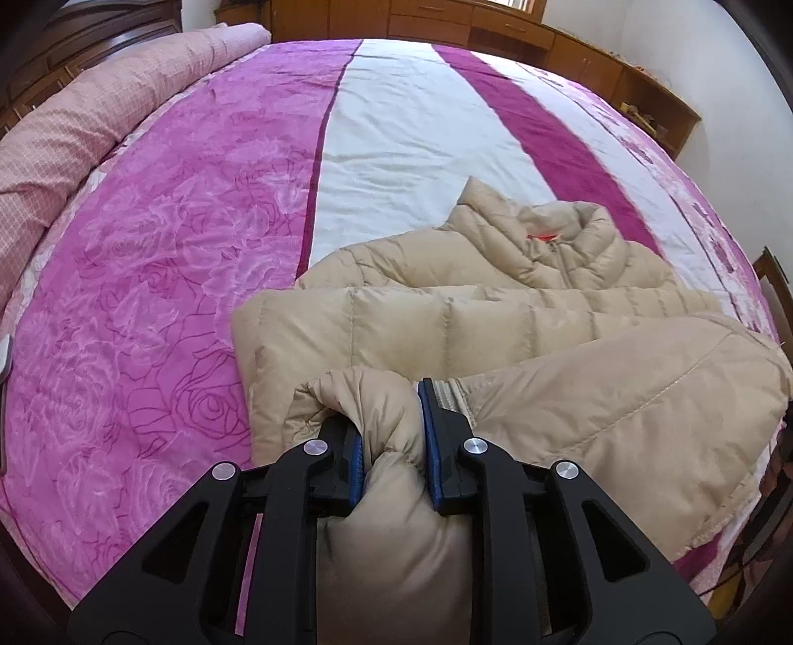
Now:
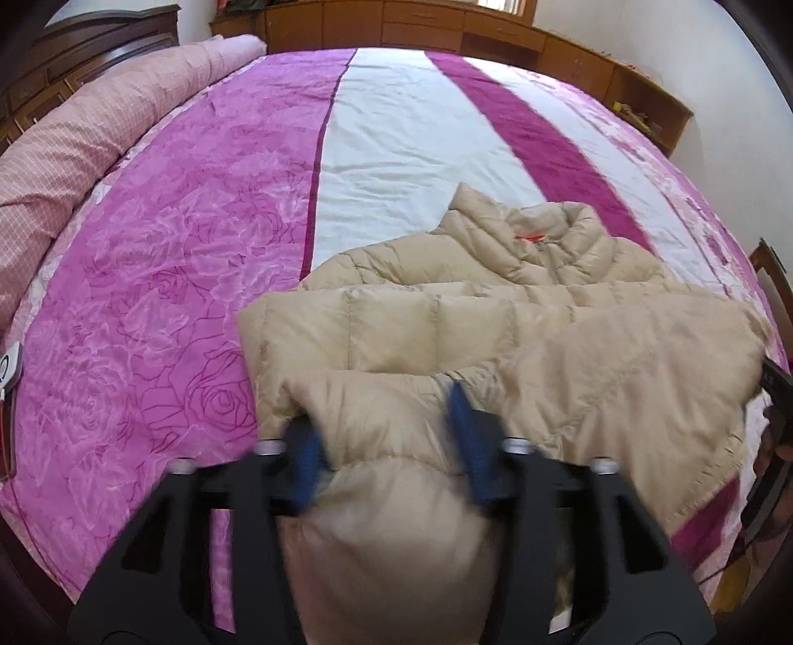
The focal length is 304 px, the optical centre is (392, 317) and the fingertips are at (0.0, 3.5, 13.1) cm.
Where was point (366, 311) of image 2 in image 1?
[371, 315]
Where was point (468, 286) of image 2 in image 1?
[480, 289]
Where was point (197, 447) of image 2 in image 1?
[184, 454]
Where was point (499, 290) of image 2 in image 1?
[513, 294]
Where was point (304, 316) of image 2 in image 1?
[303, 318]
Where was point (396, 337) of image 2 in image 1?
[403, 343]
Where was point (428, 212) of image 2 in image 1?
[434, 205]
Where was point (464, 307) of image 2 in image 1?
[479, 312]
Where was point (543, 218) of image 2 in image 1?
[555, 217]
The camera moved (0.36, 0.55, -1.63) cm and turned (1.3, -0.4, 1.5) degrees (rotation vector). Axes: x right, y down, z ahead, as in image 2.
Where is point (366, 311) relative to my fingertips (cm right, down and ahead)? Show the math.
In image 1: (371, 315)
Lens distortion: small
Corrected for the turn = (371, 315) rotated by (-1.3, 0.4, -1.5) degrees = (373, 322)
Parallax in y = 322 - 311 = 11 px
Pixels from centre = 322 - 317 = 5 px
Depth = (focal length * move down - pixels from centre * move ahead) / parallax = (304 * 0.55 - 5 * (-1.63)) / 11 = (167.2 - (-8.15)) / 11 = 175.35 / 11 = 15.9 cm
Right of the camera = (x - centre x) * depth / focal length = (366 - 392) * 15.9 / 304 = -1.4 cm
Down from the camera = (y - centre y) * depth / focal length = (311 - 317) * 15.9 / 304 = -0.3 cm
Offset = (right, down, depth) - fingertips = (-1.4, -0.3, 15.9) - (0.0, 3.5, 13.1) = (-1.4, -3.8, 2.8) cm
Is that point where the fingertips would close? no
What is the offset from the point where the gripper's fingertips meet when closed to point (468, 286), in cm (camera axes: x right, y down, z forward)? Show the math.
In image 1: (480, 289)
Lens distortion: small
Corrected for the turn = (480, 289) rotated by (-1.3, 0.4, -1.5) degrees = (481, 294)
Parallax in x = 481 - 468 = 13 px
Pixels from centre = 481 - 392 = 89 px
Depth = (focal length * move right - pixels from centre * move ahead) / parallax = (304 * 0.36 - 89 * (-1.63)) / 13 = (109.44 - (-145.07)) / 13 = 254.51 / 13 = 19.6 cm
Right of the camera ≈ 5.0 cm
Down from the camera ≈ -2.1 cm
Offset = (right, down, depth) - fingertips = (5.0, -2.1, 19.6) - (0.0, 3.5, 13.1) = (5.0, -5.6, 6.5) cm
Is that point where the fingertips would close? no
